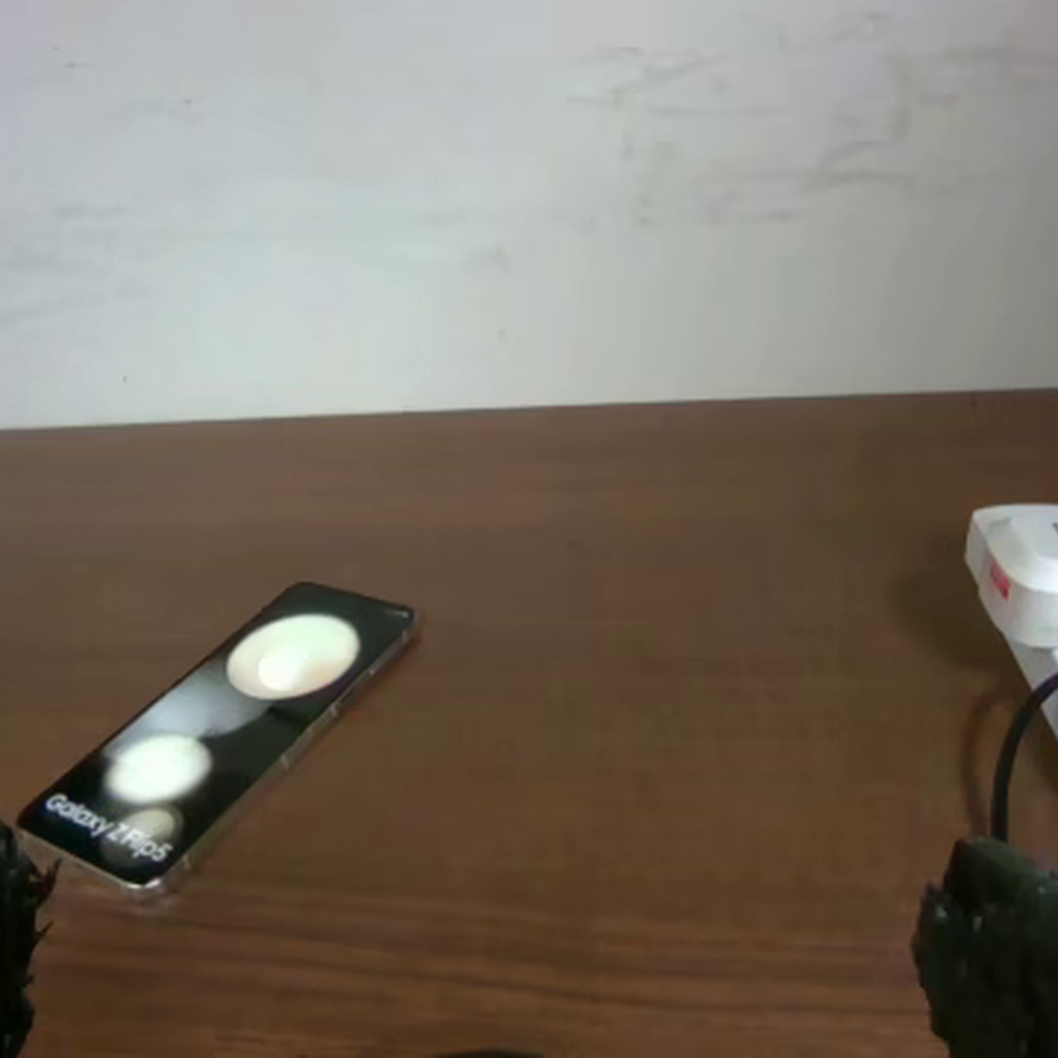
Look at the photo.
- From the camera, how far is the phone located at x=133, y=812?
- 33.4 cm
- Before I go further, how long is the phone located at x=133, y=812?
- 16.3 cm
